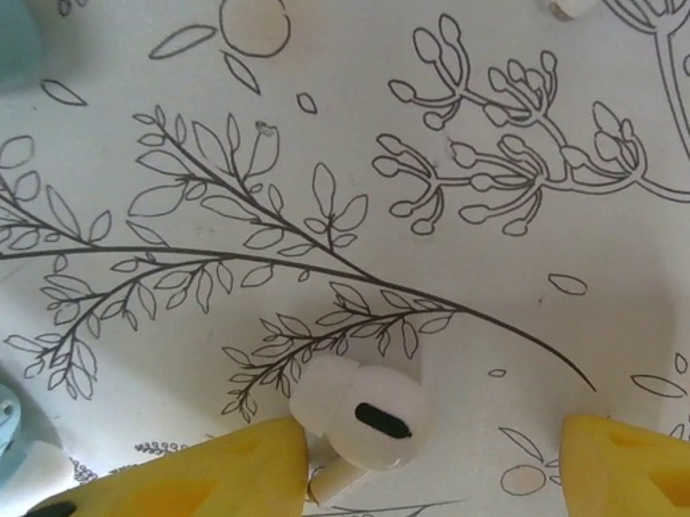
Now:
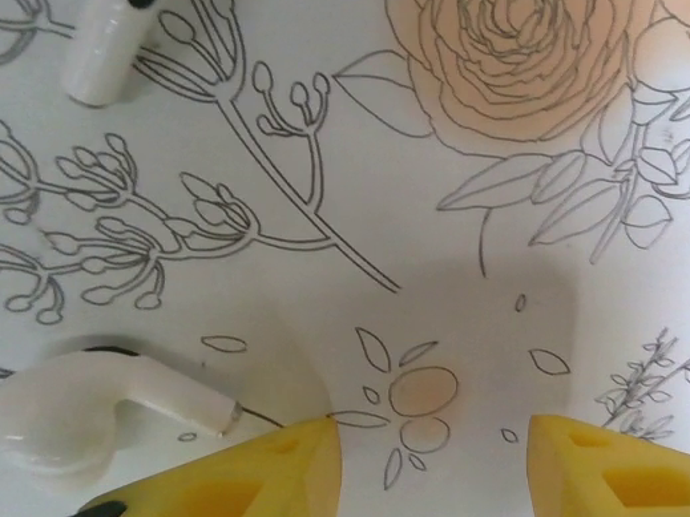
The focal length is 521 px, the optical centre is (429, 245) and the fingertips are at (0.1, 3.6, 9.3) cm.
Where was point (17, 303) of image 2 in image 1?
[401, 209]
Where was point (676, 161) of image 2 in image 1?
out of view
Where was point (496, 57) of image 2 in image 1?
out of view
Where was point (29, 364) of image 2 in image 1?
[387, 272]
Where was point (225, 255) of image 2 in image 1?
[603, 193]
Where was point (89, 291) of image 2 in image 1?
[467, 208]
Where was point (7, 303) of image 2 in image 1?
[392, 207]
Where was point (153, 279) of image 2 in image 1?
[529, 206]
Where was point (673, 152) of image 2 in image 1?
out of view
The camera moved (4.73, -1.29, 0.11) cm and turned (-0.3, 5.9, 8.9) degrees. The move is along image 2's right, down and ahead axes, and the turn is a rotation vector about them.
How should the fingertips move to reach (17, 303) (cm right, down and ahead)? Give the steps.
Same point in image 1: (401, 209)
Lens distortion: small
Without the rotation = (401, 209) rotated by (0.3, -5.9, -8.9) degrees = (341, 215)
Parallax in x = 341 − 17 = 324 px
Pixels from centre = 341 − 429 = -88 px
Depth = (focal length × move right − pixels from centre × move ahead) / parallax = (521 × 4.73 − (-88) × 0.11) / 324 = (2464.33 − (-9.68)) / 324 = 2474.01 / 324 = 7.6 cm
Right of the camera = (x − centre x) × depth / focal length = (17 − 429) × 7.6 / 521 = -6.0 cm
Down from the camera = (y − centre y) × depth / focal length = (303 − 245) × 7.6 / 521 = 0.8 cm
Offset = (right, down, depth) − fingertips = (-6.0, 0.8, 7.6) − (0.1, 3.6, 9.3) = (-6.1, -2.8, -1.7) cm
Would the fingertips close on that exact spot? no
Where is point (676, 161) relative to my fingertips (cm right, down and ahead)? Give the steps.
Same point in image 1: out of view, so can't triangulate
Estimated depth ≈ 8.7 cm
Right of the camera = (x − centre x) × depth / focal length = (676 − 429) × 8.7 / 521 = 4.1 cm
Down from the camera = (y − centre y) × depth / focal length = (161 − 245) × 8.7 / 521 = -1.4 cm
Offset = (right, down, depth) − fingertips = (4.1, -1.4, 8.7) − (0.1, 3.6, 9.3) = (4.0, -5.0, -0.6) cm
Would the fingertips close on that exact spot? no
